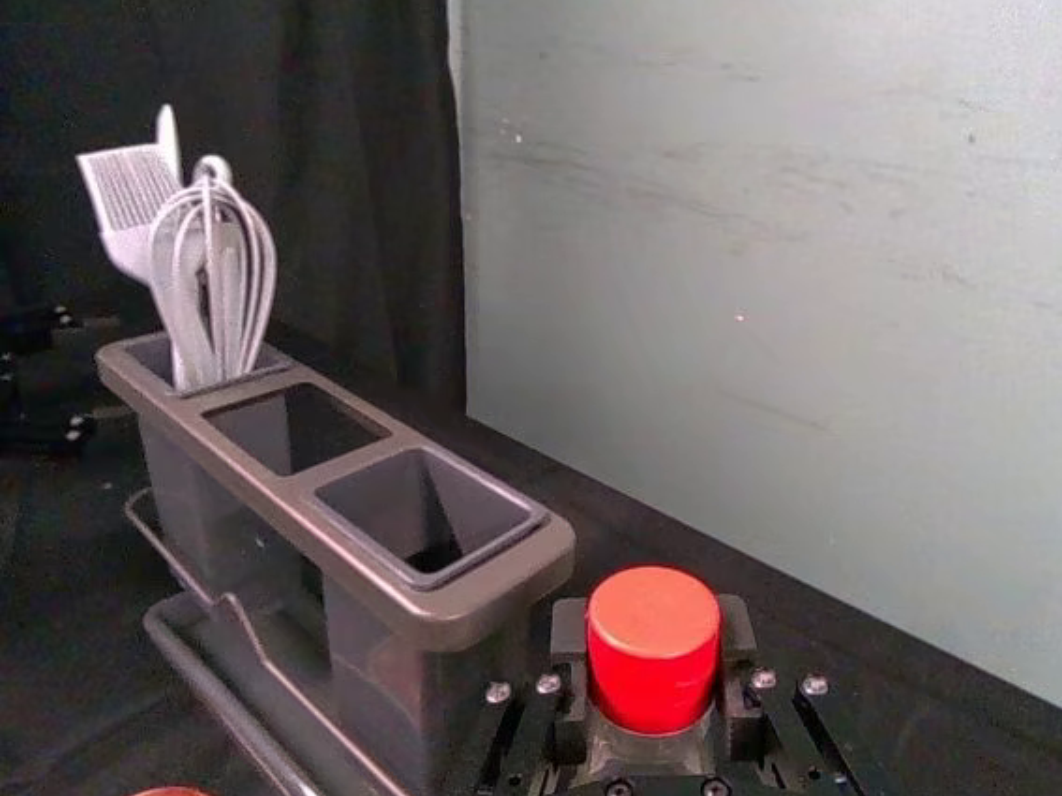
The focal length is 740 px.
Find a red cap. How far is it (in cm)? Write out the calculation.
Pixel: (650, 615)
Edge pixels: (652, 566), (652, 733)
Size in pixels = 733 - 566 = 167 px
True size ≈ 3.0 cm
Depth = focal length × true size / size in pixels = 740 × 3.0 / 167 = 13.3 cm
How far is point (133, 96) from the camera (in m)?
0.771
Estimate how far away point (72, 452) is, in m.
0.383
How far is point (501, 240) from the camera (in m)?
0.962
